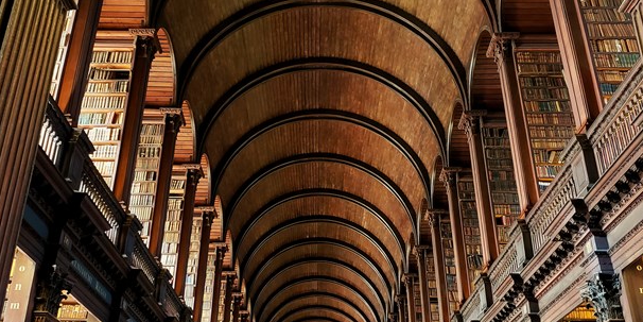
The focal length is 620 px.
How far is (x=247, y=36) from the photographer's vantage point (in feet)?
51.8

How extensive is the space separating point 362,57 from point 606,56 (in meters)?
9.50

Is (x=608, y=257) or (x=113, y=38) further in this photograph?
(x=113, y=38)

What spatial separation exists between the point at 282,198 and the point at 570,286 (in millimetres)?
17238

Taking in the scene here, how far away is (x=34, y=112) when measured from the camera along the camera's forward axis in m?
4.32

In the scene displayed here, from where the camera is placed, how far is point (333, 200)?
85.3 ft

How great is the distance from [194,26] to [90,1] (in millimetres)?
5360

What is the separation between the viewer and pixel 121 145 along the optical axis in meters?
10.2

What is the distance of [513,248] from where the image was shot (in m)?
10.7

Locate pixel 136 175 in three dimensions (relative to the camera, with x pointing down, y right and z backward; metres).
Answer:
(0.31, -3.84, -12.86)

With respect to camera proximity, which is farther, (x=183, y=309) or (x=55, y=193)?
(x=183, y=309)

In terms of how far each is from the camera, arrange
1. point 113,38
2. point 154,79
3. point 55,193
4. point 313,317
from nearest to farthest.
point 55,193
point 113,38
point 154,79
point 313,317

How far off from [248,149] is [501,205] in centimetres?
976

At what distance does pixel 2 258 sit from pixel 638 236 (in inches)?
242

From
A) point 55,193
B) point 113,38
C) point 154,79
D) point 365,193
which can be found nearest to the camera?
point 55,193

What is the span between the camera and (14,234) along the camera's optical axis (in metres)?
4.00

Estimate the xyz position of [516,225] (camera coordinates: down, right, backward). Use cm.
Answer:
(106, 319, -1027)

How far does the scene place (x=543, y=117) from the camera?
11.1 metres

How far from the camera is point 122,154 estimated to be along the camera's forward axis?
33.3ft

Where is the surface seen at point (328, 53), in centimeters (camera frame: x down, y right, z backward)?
(-297, 19, -1741)

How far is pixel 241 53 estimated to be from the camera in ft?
53.0

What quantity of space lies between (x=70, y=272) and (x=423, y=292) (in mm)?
14059

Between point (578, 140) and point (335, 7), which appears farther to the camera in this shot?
point (335, 7)
